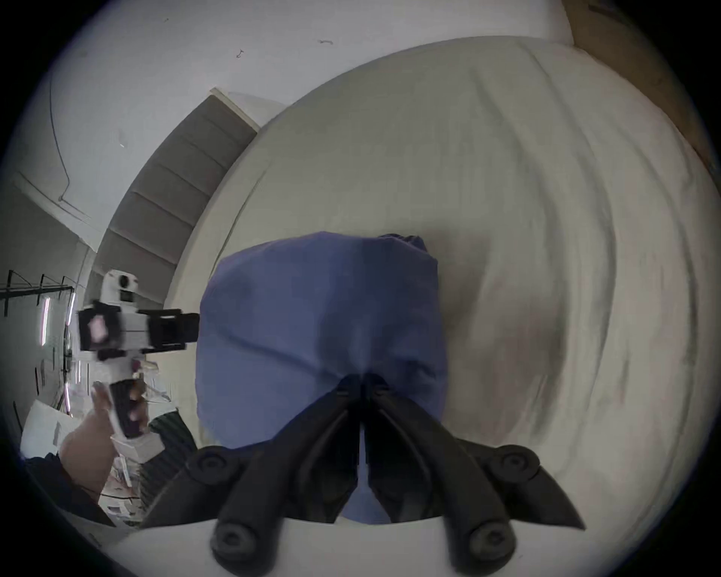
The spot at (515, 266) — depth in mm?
99 millimetres.
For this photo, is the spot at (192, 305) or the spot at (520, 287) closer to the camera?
The spot at (520, 287).
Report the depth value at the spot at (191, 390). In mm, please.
252 millimetres.
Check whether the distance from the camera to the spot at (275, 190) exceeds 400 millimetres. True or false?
False.
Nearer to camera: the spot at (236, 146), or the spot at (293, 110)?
The spot at (293, 110).
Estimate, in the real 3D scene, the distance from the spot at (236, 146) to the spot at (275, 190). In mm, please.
846 millimetres.
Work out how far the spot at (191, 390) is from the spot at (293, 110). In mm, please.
881 millimetres.
